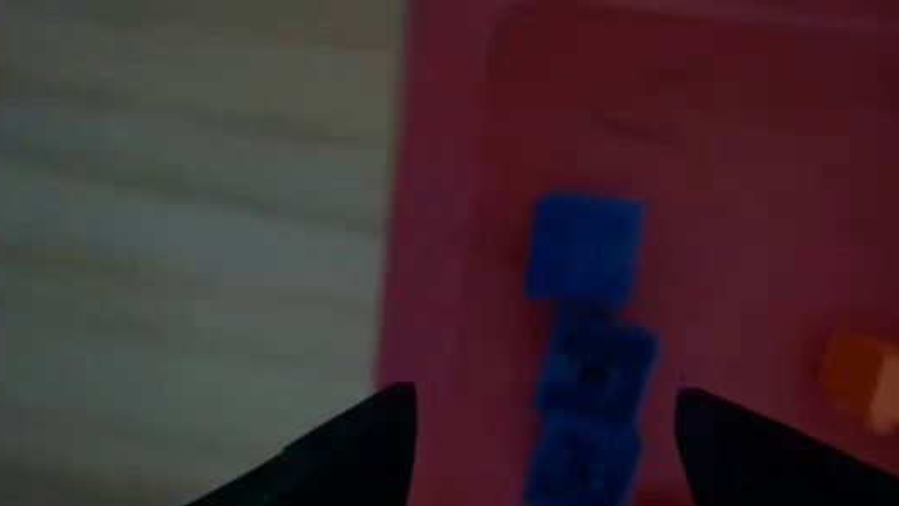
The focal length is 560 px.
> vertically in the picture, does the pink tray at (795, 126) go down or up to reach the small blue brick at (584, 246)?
down
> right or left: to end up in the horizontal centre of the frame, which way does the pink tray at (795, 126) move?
left
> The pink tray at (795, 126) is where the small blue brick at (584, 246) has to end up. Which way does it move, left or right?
right
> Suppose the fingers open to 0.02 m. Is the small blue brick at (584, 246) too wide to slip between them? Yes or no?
yes
